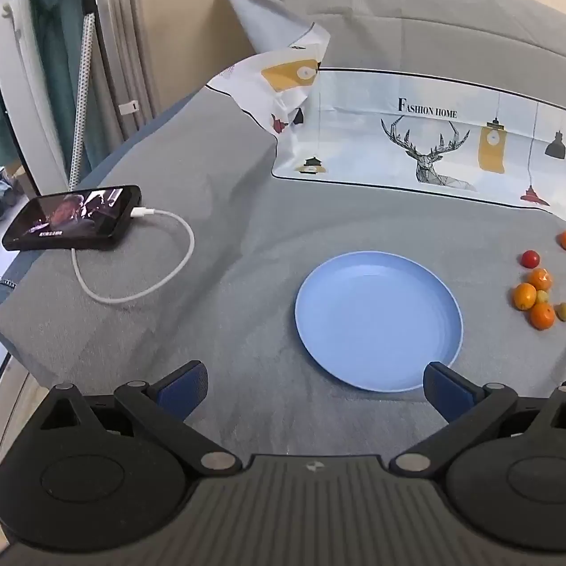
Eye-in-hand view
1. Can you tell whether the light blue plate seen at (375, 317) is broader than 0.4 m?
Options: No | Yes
No
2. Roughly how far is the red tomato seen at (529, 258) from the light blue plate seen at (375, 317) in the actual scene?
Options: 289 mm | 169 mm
289 mm
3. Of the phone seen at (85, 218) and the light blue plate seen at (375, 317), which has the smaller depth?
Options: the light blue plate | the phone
the phone
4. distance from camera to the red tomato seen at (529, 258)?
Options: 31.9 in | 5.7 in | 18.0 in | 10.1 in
18.0 in
